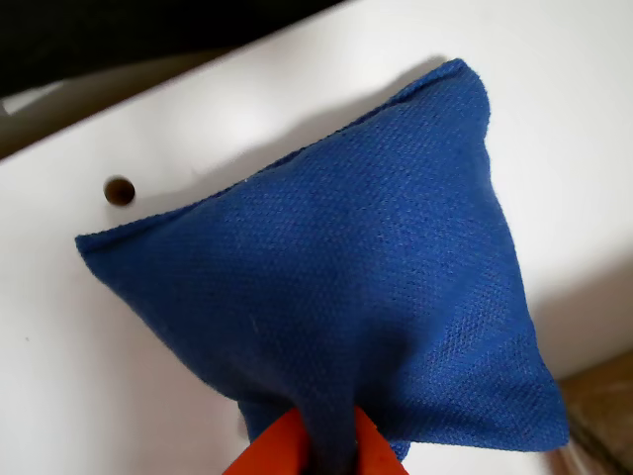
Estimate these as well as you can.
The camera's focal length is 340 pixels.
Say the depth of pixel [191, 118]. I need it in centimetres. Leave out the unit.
8.2
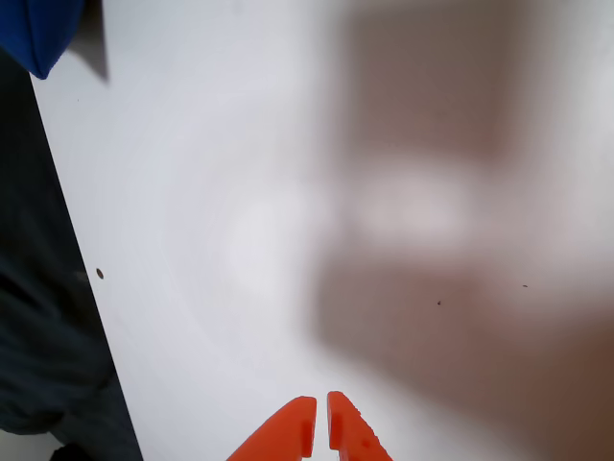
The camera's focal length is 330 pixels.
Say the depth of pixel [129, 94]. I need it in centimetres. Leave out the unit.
12.4
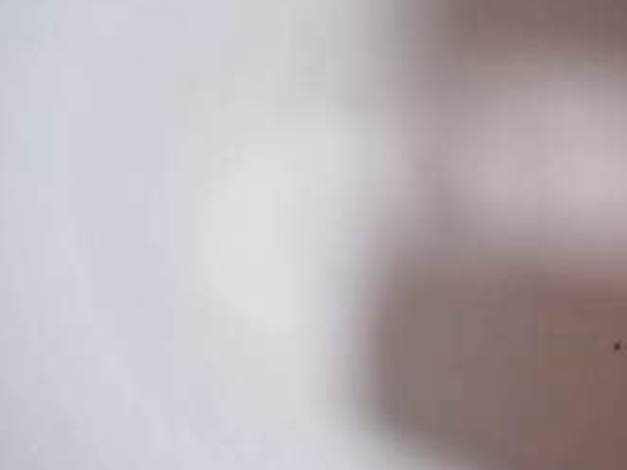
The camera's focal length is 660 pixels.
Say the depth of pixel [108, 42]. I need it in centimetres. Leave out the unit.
12.1
